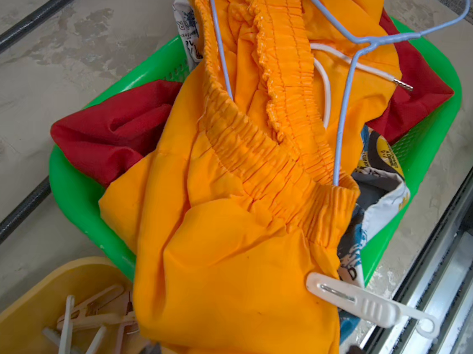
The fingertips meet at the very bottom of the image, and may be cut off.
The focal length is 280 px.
Question: Need the left-right offset of the printed shorts @ (380, 202) wrt the fingertips. Use cm. Return JSON. Count right as positive.
Answer: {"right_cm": 9.1}

Question: The orange shorts @ (236, 237) on the left side of the tool? Return JSON.
Answer: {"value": true}

Question: Does the end effector need a leftward or rightward shift to align with the red shorts @ (110, 133)? Return JSON.
Answer: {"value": "left"}

Question: How far are you from the green basket @ (75, 193)? Measure from the fingertips. Use cm. Return JSON.
Answer: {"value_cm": 18.0}

Question: how far ahead of the gripper tips is the red shorts @ (110, 133) along its axis
Use cm. Return JSON.
Answer: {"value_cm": 14.1}

Question: How far left/right must the TCP travel to sit in line with the yellow tray @ (10, 325) (cm)? Return JSON. Positive means right.
Answer: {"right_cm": -18.6}

